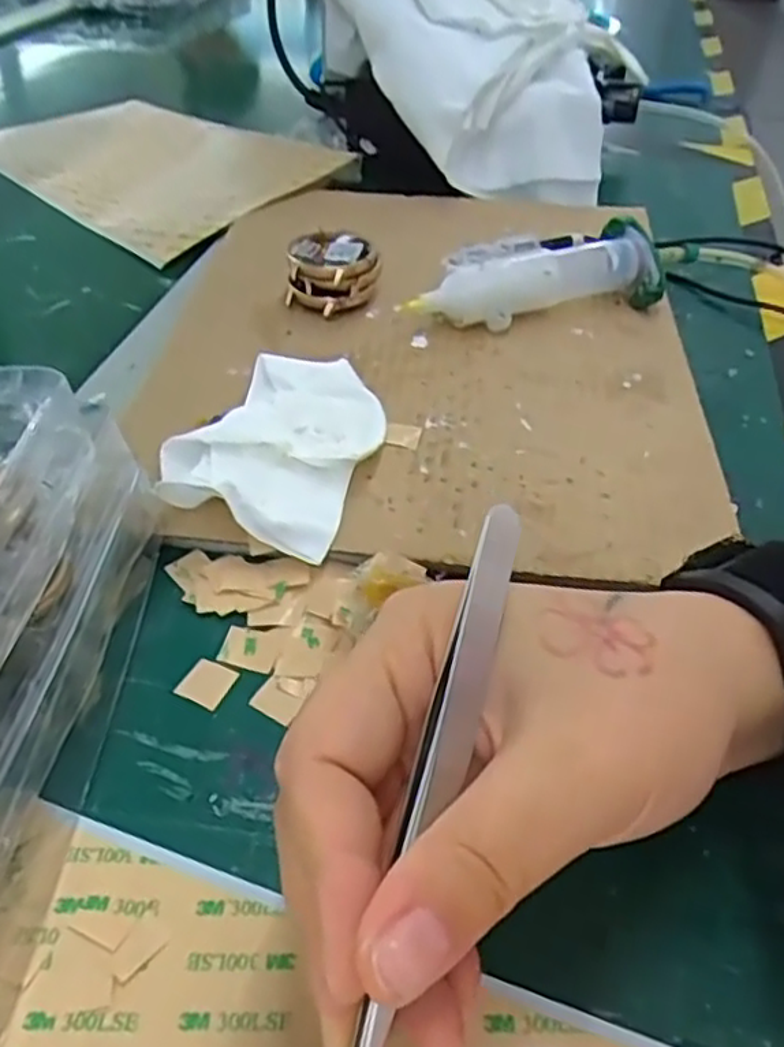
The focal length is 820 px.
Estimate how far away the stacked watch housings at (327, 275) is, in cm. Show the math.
Edge pixels: (287, 275), (379, 275)
True span ~ 4.7 cm
Apparent span = 379 - 287 = 92 px
Distance = focal length * true span / apparent span = 820 * 4.7 / 92 = 41.9 cm
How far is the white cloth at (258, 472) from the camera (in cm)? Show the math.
Edge pixels: (342, 358), (253, 538)
True span ~ 8.1 cm
Apparent span = sqrt((342 - 253)**2 + (538 - 358)**2) = 201 px
Distance = focal length * true span / apparent span = 820 * 8.1 / 201 = 33.0 cm
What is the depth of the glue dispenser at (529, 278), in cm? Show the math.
Edge pixels: (396, 308), (656, 259)
True span ~ 13.5 cm
Apparent span = sqrt((656 - 396)**2 + (308 - 259)**2) = 265 px
Distance = focal length * true span / apparent span = 820 * 13.5 / 265 = 41.8 cm
